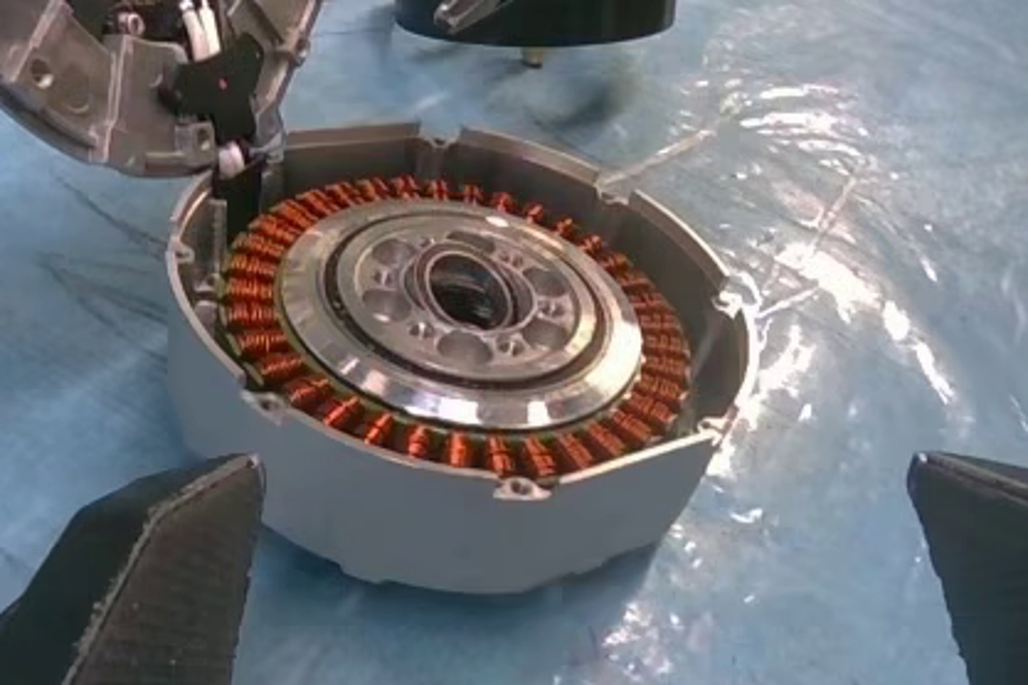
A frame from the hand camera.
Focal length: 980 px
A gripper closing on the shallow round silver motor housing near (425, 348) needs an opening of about 8.5cm.
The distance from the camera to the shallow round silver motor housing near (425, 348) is 14.3cm.
